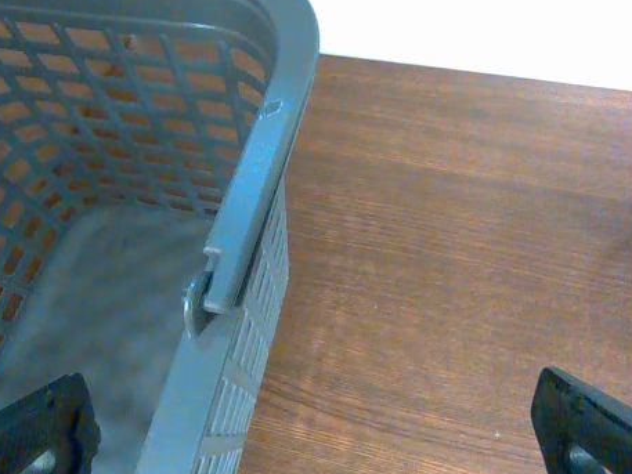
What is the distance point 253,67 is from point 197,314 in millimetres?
183

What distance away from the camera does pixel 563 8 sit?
1.489ft

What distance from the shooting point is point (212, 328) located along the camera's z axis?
0.15 metres

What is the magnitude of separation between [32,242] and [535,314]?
0.47 m

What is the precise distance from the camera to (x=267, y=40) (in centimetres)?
21.5

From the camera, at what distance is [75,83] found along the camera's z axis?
338mm

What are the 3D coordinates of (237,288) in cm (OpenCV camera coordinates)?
(-2.6, 1.7, 14.9)

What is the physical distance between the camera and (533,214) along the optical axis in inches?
17.88

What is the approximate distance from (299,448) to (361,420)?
0.188 ft

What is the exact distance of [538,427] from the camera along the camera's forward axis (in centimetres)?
9.3

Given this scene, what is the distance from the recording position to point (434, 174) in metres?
0.48

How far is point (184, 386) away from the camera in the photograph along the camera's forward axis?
0.466 ft

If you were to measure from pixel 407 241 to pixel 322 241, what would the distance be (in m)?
0.09

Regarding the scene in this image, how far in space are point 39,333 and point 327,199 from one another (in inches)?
12.03

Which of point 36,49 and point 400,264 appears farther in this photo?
point 400,264

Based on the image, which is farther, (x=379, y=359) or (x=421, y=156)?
(x=421, y=156)

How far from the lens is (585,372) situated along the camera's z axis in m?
0.38

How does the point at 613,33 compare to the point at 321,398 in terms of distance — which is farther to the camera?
the point at 613,33

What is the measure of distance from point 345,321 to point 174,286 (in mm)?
164

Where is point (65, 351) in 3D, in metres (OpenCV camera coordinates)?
(-0.227, 0.104, 0.404)

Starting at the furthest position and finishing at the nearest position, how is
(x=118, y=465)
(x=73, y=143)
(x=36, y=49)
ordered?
(x=73, y=143) > (x=118, y=465) > (x=36, y=49)

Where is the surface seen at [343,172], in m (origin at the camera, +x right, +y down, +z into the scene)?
(0.030, -0.071, 0.495)

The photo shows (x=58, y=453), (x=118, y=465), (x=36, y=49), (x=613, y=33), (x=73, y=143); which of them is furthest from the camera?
(x=613, y=33)
